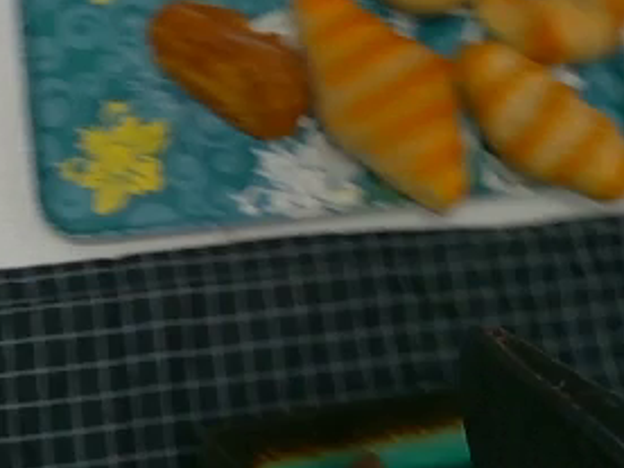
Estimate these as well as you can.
<question>what is distance of point (518,73) to the camera
No need to be exact. Tell me briefly.</question>
<answer>The camera's distance to point (518,73) comes out to 53 cm.</answer>
<question>Give me the range from the camera to point (193,116). No need to be exact. Tell me briefly.</question>
<answer>Point (193,116) is at a depth of 51 cm.</answer>
<question>what is distance of point (469,154) to the camera
No need to be exact. Use a full sentence.</question>
<answer>From where the picture was taken, point (469,154) is about 54 cm away.</answer>
<question>How far from the camera would you say point (62,455) is? No need to be exact. Use a full sentence.</question>
<answer>From the viewpoint of this photo, point (62,455) is 45 cm away.</answer>
<question>Straight-line distance, point (62,455) to point (193,116)? No need to be exact. Use a full sentence.</question>
<answer>Point (193,116) lies at a distance from point (62,455) of about 20 cm.</answer>
